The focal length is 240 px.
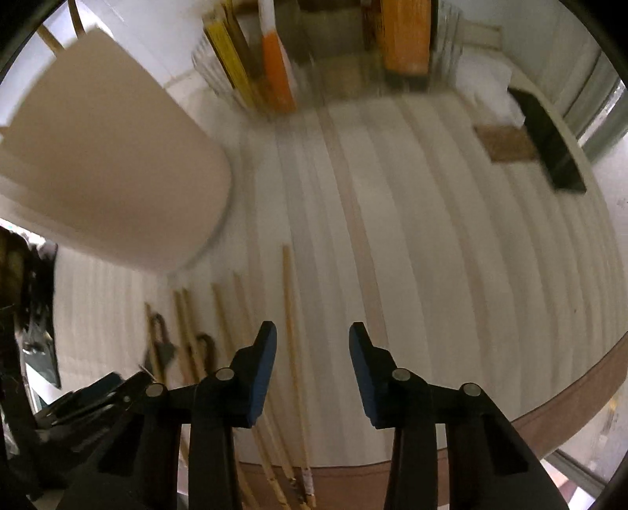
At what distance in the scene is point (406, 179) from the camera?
0.581 ft

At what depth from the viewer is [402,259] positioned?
0.548ft

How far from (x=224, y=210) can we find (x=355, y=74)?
7.46 inches

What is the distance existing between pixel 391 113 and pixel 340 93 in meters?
0.06

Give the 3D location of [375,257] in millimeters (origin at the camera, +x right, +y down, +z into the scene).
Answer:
(45, -6, 172)

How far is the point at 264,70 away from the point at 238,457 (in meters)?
0.35

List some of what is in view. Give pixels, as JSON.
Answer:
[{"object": "cup", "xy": [117, 156]}]

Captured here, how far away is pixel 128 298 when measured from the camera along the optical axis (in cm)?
22.4

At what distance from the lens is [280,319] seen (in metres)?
0.18

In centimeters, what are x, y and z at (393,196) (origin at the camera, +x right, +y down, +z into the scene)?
(6.2, -5.5, 17.7)

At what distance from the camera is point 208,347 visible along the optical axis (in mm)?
189

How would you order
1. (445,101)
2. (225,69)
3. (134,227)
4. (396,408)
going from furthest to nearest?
(445,101)
(225,69)
(134,227)
(396,408)

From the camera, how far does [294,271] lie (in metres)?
0.18

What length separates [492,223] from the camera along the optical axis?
0.15 m

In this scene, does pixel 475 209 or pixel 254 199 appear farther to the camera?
pixel 254 199

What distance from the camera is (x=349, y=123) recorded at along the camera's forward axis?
0.20 metres

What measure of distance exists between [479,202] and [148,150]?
246 millimetres

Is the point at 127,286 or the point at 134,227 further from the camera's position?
the point at 127,286
